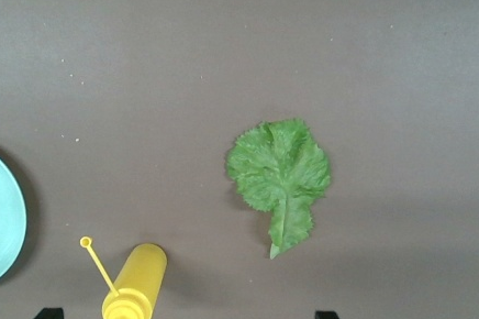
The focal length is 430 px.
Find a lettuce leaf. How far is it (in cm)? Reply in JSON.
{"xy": [278, 166], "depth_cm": 51.2}
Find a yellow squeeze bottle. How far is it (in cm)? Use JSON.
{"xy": [129, 301], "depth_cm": 38.9}
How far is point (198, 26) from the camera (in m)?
0.500
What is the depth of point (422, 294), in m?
0.545
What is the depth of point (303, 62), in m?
0.506
